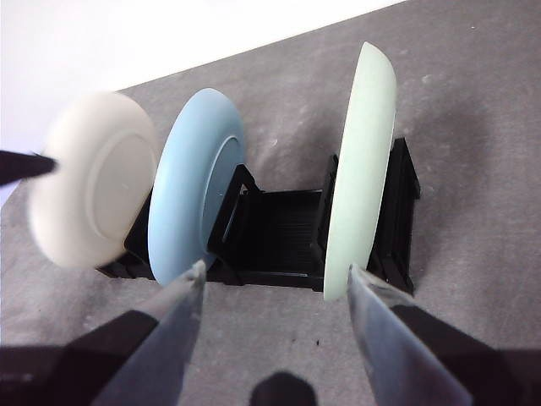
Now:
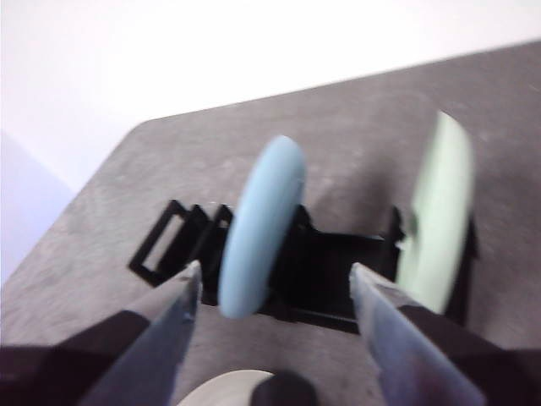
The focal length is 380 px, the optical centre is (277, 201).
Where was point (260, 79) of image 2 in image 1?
[202, 43]
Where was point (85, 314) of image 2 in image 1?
[33, 303]
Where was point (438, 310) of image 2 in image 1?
[364, 245]
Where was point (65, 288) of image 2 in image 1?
[12, 279]
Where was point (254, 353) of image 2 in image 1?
[204, 320]
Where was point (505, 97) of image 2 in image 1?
[444, 38]
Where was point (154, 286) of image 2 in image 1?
[99, 265]
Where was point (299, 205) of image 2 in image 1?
[238, 165]
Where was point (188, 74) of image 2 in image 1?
[125, 43]
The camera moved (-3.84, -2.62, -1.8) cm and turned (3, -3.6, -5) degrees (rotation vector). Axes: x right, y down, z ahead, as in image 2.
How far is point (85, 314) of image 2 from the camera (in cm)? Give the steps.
In image 1: (33, 303)
Lens distortion: small
Without the rotation = (33, 303) rotated by (-3, 3.6, 5) degrees = (54, 300)
Parallax in x = 54 - 85 = -31 px
Pixels from centre = 54 - 277 = -223 px
Depth = (focal length × move right - pixels from centre × move ahead) / parallax = (380 × (-3.84) - (-223) × (-1.8)) / (-31) = (-1459.2 - 401.4) / (-31) = -1860.6 / (-31) = 60.0 cm
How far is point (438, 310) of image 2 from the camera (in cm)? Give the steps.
In image 1: (364, 245)
Lens distortion: small
Without the rotation = (364, 245) rotated by (-3, 3.6, 5) degrees = (385, 275)
Parallax in x = 385 - 438 = -53 px
Pixels from centre = 385 - 277 = 108 px
Depth = (focal length × move right - pixels from centre × move ahead) / parallax = (380 × (-3.84) - 108 × (-1.8)) / (-53) = (-1459.2 - (-194.4)) / (-53) = -1264.8 / (-53) = 23.9 cm
